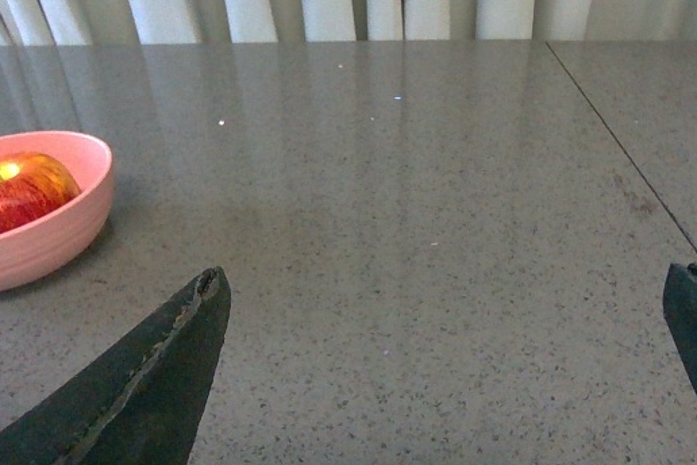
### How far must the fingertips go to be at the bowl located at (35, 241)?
Roughly 28.3 cm.

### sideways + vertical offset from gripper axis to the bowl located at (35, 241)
Left: 20.3 cm, down: 11.8 cm.

